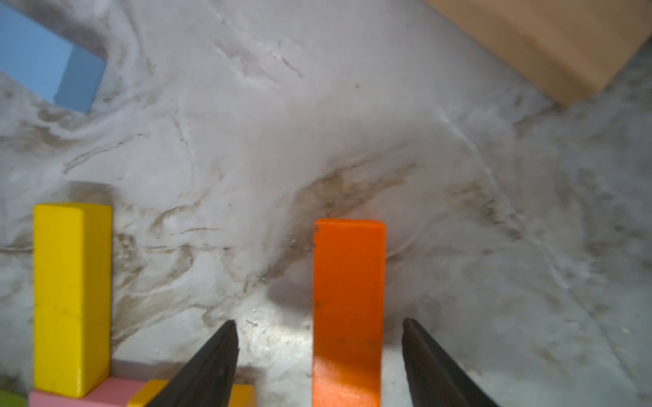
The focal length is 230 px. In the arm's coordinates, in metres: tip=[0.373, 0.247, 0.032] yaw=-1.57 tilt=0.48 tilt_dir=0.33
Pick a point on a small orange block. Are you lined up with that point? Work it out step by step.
Small orange block: pixel (347, 281)
Where the gripper would land: (322, 332)
Error right in the image: about 0.010 m
Error up in the image: about 0.021 m
Image right, in the arm's axes = (cos(yaw), sin(yaw)) = (cos(-1.57), sin(-1.57)) = (0.001, -1.000)
Image up, in the arm's axes = (-sin(yaw), cos(yaw)) = (1.000, 0.001)
Move = error right * image right + error up * image up = 0.010 * (0.001, -1.000) + 0.021 * (1.000, 0.001) = (0.021, -0.010) m
Goal = tip + move = (0.373, 0.247) + (0.021, -0.010) = (0.394, 0.237) m
Distance to move = sqrt(0.021^2 + (-0.010)^2) = 0.023 m
Lined up (within 0.02 m)? 0.023 >= 0.02, so no
